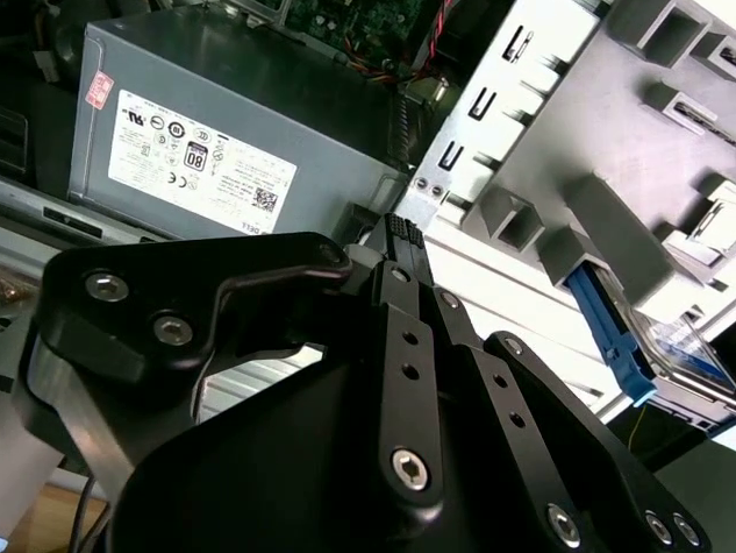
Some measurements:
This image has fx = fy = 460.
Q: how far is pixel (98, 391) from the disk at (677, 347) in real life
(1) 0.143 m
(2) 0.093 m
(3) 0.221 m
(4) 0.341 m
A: (4) 0.341 m
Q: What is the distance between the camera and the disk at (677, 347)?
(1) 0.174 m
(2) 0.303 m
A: (2) 0.303 m
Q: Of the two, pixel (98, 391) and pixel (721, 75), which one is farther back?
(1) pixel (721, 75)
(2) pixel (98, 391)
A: (1) pixel (721, 75)
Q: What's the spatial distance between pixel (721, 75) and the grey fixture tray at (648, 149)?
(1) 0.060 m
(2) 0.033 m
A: (1) 0.060 m
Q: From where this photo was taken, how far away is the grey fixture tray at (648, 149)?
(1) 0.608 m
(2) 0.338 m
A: (2) 0.338 m
